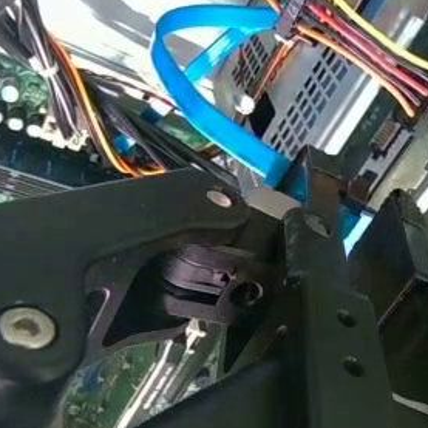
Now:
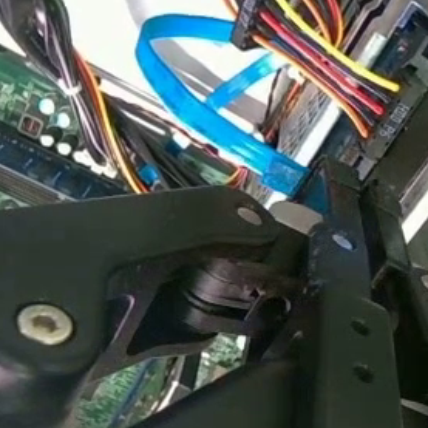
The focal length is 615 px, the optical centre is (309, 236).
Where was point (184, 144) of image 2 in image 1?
[163, 112]
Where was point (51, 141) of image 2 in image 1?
[0, 117]
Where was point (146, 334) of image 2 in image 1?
on the gripper
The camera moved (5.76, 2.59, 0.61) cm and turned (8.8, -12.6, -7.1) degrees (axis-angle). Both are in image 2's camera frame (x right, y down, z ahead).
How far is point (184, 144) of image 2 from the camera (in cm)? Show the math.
Match in image 1: (163, 112)
Lens distortion: small
With the camera's turn undone = (163, 112) rotated by (-8.8, 12.6, 7.1) degrees = (312, 202)
Shift in x = 312 - 184 = 128 px
Pixels from centre = 312 - 309 = 3 px
Depth = (focal length * move right - pixels from centre * move ahead) / shift = (615 * 5.76 - 3 * 0.61) / 128 = (3542.4 - 1.83) / 128 = 3540.57 / 128 = 27.7 cm
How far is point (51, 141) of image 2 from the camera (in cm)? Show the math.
Match in image 1: (0, 117)
Lens distortion: small
With the camera's turn undone = (0, 117) rotated by (-8.8, 12.6, 7.1) degrees = (168, 193)
Shift in x = 168 - 51 = 117 px
Pixels from centre = 168 - 309 = -141 px
Depth = (focal length * move right - pixels from centre * move ahead) / shift = (615 * 5.76 - (-141) * 0.61) / 117 = (3542.4 - (-86.01)) / 117 = 3628.41 / 117 = 31.0 cm
